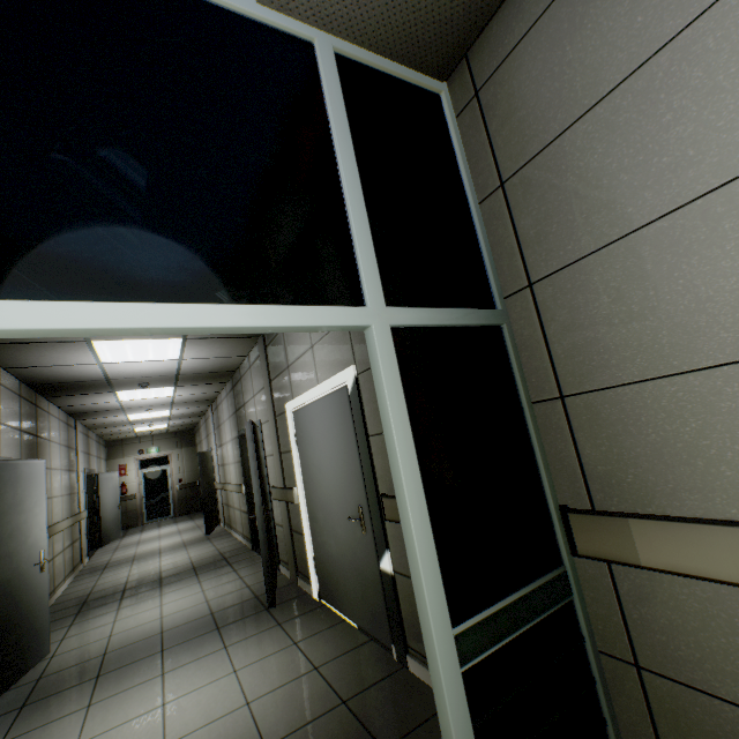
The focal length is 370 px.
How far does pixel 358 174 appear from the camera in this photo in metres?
1.45

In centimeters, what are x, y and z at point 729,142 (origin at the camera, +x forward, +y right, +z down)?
(102, 99, -63)

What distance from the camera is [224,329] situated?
107cm

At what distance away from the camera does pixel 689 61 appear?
1079 mm

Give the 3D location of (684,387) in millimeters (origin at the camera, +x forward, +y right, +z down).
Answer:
(1145, 975, 55)

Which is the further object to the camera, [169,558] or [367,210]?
[169,558]

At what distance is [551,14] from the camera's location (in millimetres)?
1416

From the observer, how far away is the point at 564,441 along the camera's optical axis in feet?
4.90

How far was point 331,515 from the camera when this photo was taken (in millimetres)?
3553

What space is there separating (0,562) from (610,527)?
16.1ft

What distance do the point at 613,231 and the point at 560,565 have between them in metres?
1.29

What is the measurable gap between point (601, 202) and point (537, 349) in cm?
58

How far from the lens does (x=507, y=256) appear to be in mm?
1662

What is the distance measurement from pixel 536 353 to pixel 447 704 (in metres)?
1.26

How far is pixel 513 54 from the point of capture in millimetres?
1566

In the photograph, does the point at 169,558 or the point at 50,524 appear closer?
the point at 50,524

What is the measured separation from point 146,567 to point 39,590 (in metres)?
3.57

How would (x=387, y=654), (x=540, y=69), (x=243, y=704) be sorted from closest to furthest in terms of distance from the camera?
(x=540, y=69) → (x=243, y=704) → (x=387, y=654)

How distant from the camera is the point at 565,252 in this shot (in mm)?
1435

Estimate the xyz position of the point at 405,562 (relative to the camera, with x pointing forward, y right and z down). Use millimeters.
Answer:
(2539, 250, 1329)

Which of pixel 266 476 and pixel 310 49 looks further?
pixel 266 476

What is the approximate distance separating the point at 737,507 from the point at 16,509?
539 cm

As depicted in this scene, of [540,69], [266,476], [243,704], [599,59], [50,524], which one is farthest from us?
[50,524]
